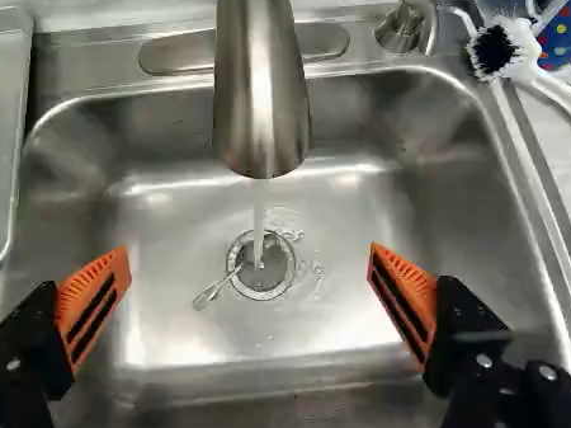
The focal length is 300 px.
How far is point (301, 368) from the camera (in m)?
0.448
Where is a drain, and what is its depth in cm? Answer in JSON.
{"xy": [268, 268], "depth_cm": 51.0}
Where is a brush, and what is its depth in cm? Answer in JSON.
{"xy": [498, 50], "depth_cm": 32.8}
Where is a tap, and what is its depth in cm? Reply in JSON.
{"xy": [260, 81], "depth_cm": 13.5}
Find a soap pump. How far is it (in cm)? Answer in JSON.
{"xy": [409, 19], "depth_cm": 34.4}
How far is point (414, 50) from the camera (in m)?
0.377
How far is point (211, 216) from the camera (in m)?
0.526
